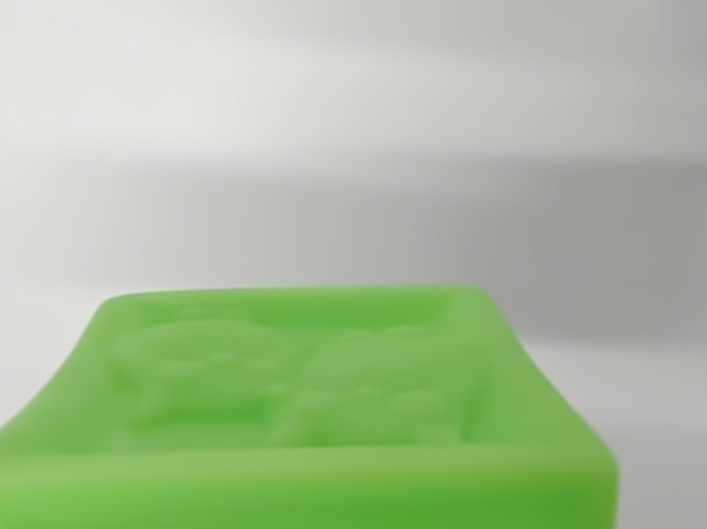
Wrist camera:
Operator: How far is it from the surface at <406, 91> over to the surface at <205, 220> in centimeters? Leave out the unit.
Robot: 7.3
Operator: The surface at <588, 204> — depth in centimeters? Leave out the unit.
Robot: 25.5
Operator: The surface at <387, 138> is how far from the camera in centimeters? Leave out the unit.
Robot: 24.7
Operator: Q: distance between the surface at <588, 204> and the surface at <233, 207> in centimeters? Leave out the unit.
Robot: 11.1
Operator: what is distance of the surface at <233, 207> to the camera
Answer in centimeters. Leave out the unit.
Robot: 25.0
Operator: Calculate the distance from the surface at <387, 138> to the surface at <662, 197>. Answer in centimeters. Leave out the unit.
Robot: 8.8
